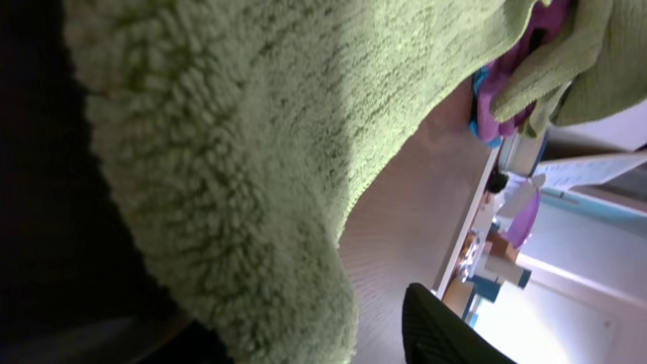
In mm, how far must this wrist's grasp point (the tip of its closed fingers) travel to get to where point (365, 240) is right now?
86

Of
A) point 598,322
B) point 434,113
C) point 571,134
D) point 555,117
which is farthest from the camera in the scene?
point 598,322

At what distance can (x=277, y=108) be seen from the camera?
0.079 metres

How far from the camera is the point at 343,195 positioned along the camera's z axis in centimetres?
12.7

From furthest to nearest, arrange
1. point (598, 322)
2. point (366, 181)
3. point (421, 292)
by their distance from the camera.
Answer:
point (598, 322) → point (366, 181) → point (421, 292)

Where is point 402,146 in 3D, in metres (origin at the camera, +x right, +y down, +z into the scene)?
(0.041, -0.019, 0.175)

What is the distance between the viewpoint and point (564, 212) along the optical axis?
2581 mm

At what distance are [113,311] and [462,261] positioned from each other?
3.466ft

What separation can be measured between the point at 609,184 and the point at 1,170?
2094 millimetres

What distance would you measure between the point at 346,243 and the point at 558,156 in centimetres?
134.3

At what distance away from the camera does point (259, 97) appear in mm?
71

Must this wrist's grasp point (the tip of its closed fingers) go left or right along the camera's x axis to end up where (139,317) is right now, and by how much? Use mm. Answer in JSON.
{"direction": "left", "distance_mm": 37}

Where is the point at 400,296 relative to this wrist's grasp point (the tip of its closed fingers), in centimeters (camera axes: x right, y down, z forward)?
(8.4, 9.4, 27.0)

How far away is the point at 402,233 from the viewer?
0.844 ft

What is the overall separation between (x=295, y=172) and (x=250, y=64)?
0.033 metres

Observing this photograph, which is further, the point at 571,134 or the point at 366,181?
the point at 571,134

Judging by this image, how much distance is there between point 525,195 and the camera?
1030 mm

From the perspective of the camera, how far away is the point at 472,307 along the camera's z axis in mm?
1073

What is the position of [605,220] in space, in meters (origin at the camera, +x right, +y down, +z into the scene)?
(2.121, 0.292, 2.470)

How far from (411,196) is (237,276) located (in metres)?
0.192

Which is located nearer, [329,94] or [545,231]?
[329,94]

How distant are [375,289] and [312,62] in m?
0.198

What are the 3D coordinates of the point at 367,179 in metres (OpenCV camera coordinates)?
(0.018, -0.001, 0.144)

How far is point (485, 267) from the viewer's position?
1.492 m

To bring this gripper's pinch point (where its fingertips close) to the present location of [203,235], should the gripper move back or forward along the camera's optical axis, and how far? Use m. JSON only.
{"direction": "back", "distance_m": 0.036}

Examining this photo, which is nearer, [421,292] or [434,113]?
[421,292]

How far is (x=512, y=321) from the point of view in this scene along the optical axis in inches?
106.00
